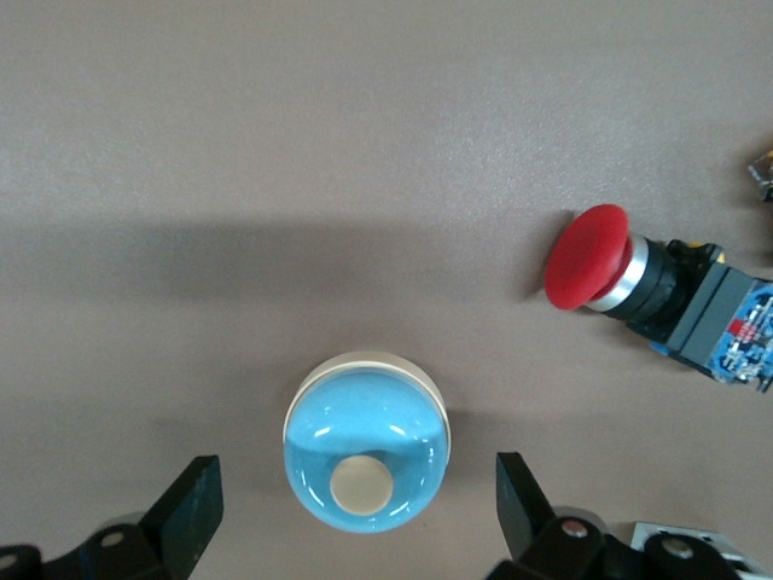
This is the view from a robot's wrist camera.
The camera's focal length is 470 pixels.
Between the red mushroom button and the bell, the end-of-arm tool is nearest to the bell.
